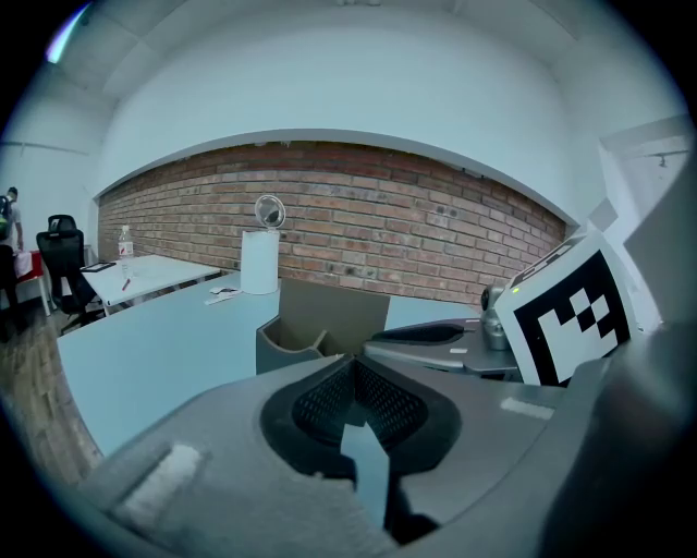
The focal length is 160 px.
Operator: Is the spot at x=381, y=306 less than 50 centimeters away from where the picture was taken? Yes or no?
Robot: yes
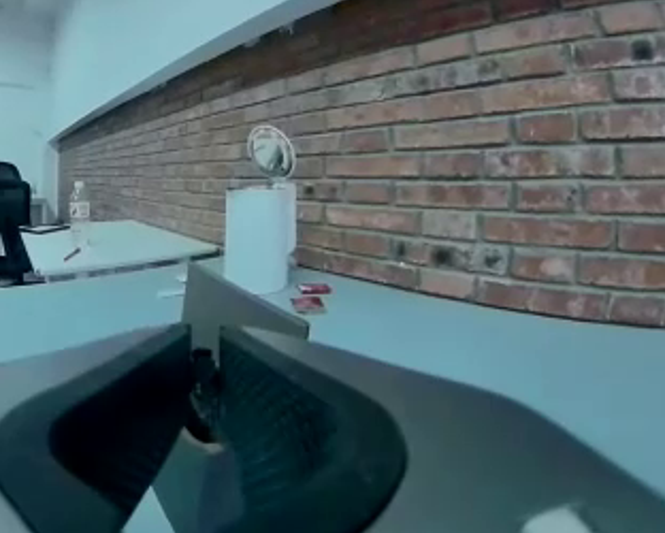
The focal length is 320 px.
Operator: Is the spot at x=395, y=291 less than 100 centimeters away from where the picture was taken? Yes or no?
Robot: yes
